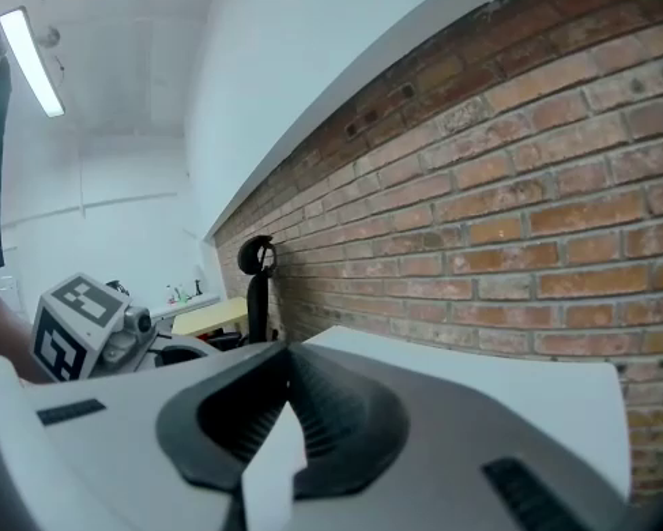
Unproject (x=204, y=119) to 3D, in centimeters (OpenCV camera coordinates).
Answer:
(-87.6, -104.5, 107.9)

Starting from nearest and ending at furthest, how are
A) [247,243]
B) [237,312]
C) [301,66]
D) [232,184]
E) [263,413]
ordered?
[263,413] → [301,66] → [247,243] → [232,184] → [237,312]

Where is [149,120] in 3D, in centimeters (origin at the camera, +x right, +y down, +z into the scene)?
(-212.2, -171.8, 150.7)

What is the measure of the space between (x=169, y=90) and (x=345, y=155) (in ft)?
7.61

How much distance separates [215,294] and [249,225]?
1230 millimetres

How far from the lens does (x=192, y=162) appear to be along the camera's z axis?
1638mm

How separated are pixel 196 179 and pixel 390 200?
6.386 ft

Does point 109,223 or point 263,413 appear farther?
point 109,223

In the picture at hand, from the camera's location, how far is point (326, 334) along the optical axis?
70.5 centimetres

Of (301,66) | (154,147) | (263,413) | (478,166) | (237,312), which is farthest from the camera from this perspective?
(154,147)

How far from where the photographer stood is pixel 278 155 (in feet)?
2.13

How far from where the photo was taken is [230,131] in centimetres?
78.5

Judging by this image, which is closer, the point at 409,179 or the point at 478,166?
the point at 478,166

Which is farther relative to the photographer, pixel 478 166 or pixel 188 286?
pixel 188 286

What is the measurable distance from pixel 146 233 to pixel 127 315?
2.37 meters

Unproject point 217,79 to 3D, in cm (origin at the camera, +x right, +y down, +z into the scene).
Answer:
(-62.1, -106.9, 79.1)

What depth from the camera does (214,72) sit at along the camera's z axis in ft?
2.65

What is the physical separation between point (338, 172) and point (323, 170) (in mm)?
67

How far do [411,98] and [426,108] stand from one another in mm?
44

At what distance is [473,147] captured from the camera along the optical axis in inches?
12.76

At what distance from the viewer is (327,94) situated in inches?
15.32

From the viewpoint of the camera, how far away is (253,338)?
2.306ft

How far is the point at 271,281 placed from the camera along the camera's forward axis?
1106 millimetres
